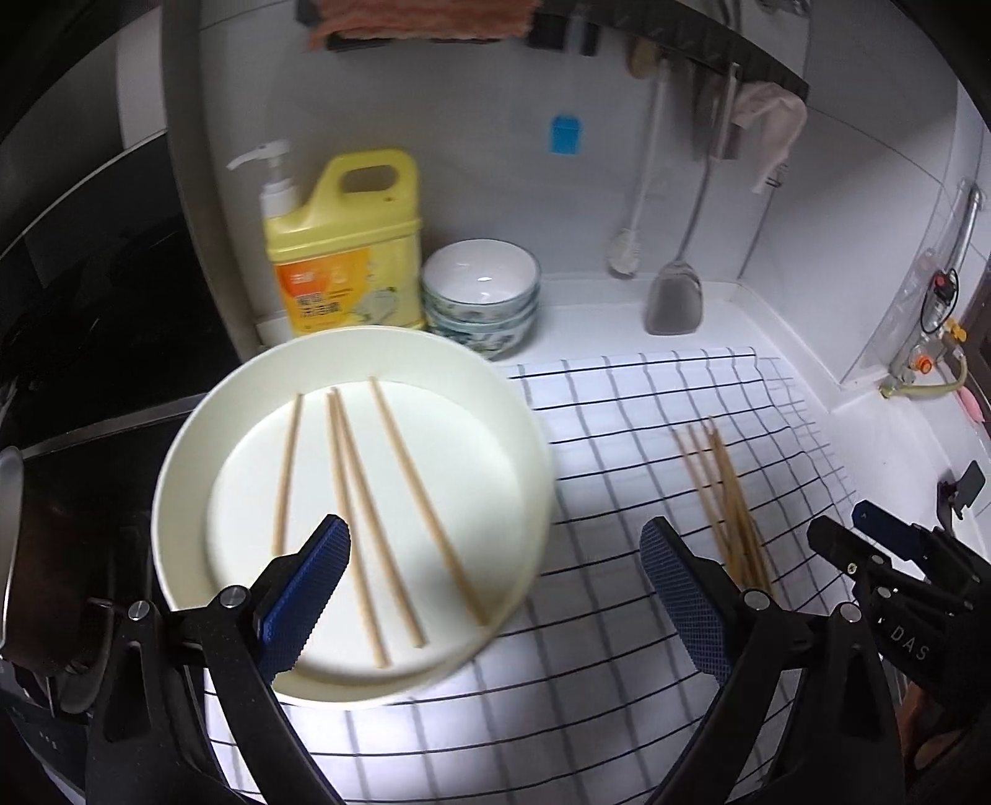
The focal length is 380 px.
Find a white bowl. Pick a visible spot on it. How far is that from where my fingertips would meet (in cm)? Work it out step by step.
Where the fingertips would meet: at (495, 513), depth ≈ 13.1 cm
White bowl: at (472, 280), depth ≈ 35.5 cm
Ahead = object depth - fingertip depth = 35.5 - 13.1 = 22.4 cm
Right of the fingertips ≈ -2.2 cm
Down from the fingertips ≈ -16.5 cm
Straight-line distance = √(ahead² + right² + down²) = √(22.4² + (-2.2)² + (-16.5)²) = 27.9 cm
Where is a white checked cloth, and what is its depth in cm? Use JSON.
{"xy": [583, 703], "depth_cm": 20.1}
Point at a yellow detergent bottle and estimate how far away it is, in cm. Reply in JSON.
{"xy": [342, 252], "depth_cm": 28.4}
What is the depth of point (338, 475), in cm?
28.1
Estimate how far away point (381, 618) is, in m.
0.22
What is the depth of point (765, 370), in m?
0.43
